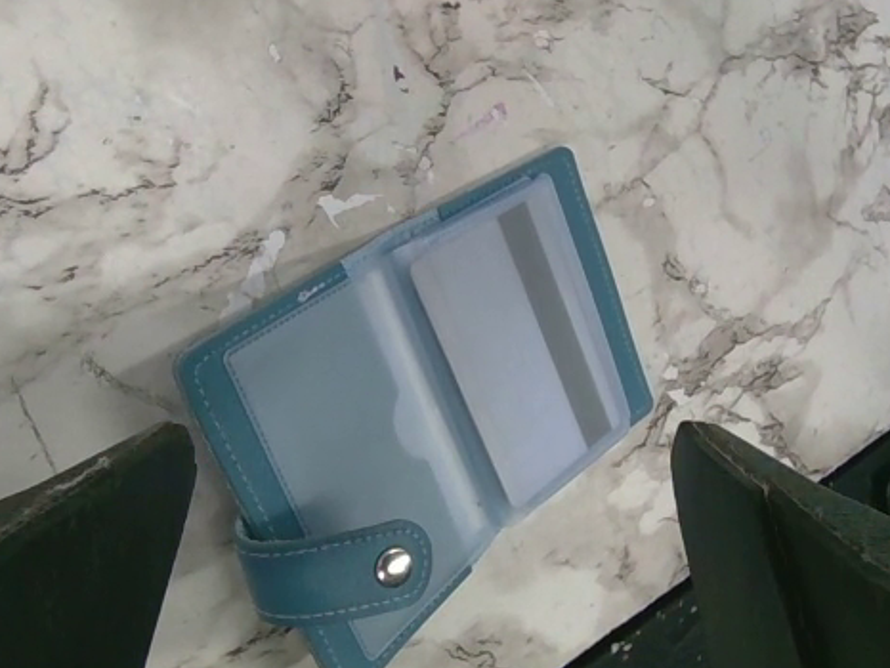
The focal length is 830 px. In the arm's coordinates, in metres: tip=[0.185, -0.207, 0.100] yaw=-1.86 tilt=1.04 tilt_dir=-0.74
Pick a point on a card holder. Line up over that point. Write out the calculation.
Card holder: at (415, 394)
Where the gripper would land: (281, 416)
Offset right in the image ≈ 0.046 m
Offset up in the image ≈ 0.004 m
Image right, in the arm's axes = (cos(yaw), sin(yaw)) = (cos(-1.86), sin(-1.86)) = (-0.285, -0.958)
Image up, in the arm's axes = (-sin(yaw), cos(yaw)) = (0.958, -0.285)
Move = offset right * image right + offset up * image up = 0.046 * (-0.285, -0.958) + 0.004 * (0.958, -0.285) = (-0.009, -0.045) m
Goal = tip + move = (0.185, -0.207) + (-0.009, -0.045) = (0.176, -0.252) m
Distance to move = sqrt((-0.009)^2 + (-0.045)^2) = 0.046 m
Lined up already (within 0.02 m)? 0.046 >= 0.02, so no
